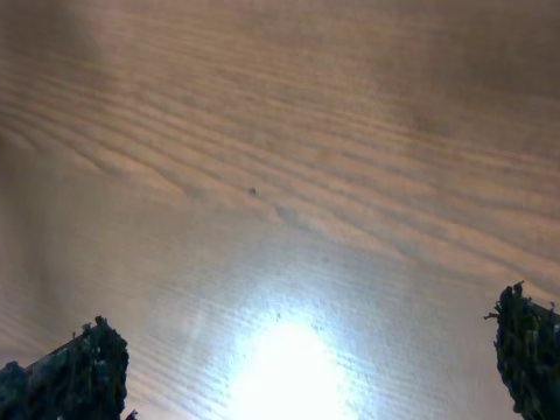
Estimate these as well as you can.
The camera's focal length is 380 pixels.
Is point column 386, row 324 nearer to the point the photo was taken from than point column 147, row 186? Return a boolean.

True

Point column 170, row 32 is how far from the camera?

0.319 m

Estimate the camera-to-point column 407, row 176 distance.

0.264 m

